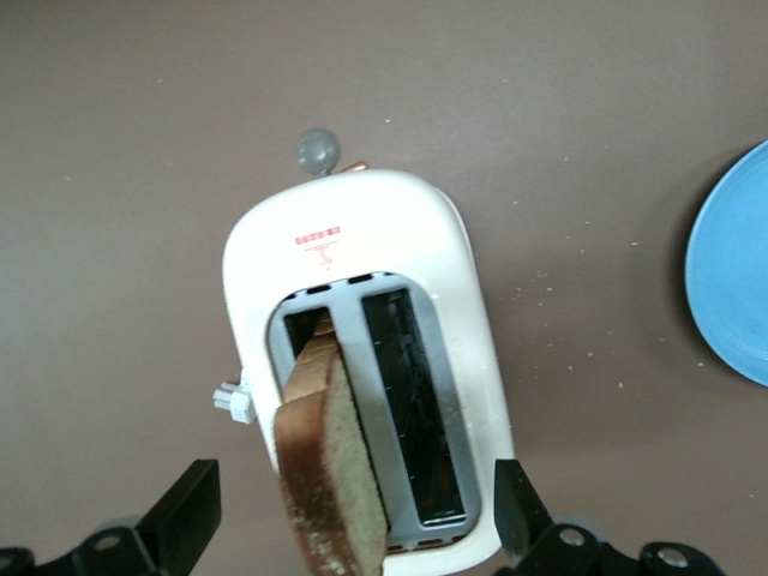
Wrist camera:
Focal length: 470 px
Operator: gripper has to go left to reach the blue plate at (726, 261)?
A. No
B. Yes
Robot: A
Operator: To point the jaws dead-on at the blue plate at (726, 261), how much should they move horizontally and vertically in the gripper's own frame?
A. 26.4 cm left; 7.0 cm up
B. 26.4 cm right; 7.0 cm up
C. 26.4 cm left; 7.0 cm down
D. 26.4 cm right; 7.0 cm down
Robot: B
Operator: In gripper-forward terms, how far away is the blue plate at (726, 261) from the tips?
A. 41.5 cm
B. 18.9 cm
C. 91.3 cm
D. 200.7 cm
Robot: B
